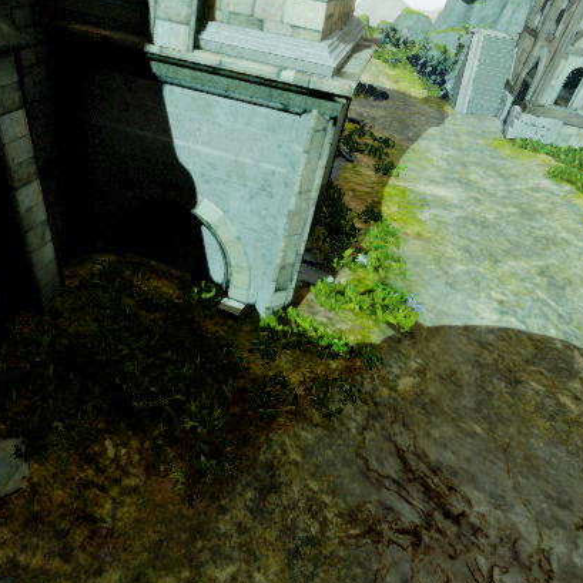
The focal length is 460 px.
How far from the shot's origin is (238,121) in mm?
7491

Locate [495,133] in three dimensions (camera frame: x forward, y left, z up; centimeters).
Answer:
(2503, -1067, 855)

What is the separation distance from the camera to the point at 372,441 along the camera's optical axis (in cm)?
824

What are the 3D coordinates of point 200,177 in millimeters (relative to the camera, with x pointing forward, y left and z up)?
(8272, 1741, 2168)

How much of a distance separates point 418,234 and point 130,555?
426 inches

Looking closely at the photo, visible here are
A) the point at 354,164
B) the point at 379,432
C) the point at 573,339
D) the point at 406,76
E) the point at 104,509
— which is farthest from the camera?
the point at 406,76

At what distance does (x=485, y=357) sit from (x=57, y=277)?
9007 mm

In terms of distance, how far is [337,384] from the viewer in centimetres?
864

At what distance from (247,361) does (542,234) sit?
37.4 ft

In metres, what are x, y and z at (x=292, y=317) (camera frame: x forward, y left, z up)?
(9.37, 0.03, -0.47)

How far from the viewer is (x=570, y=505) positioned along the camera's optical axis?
27.6 feet

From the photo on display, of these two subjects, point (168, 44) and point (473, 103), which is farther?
point (473, 103)

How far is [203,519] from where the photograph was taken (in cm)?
666

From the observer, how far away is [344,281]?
465 inches

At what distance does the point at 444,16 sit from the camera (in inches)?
1450

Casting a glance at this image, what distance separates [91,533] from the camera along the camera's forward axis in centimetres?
615

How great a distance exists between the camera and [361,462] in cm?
790

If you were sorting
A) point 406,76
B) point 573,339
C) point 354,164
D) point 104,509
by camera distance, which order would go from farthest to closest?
point 406,76 → point 354,164 → point 573,339 → point 104,509

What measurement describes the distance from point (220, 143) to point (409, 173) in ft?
40.4

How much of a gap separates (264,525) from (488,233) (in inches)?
445

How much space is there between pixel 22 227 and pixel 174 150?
297 cm

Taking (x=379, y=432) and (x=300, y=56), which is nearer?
(x=300, y=56)

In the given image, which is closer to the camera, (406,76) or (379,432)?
(379,432)
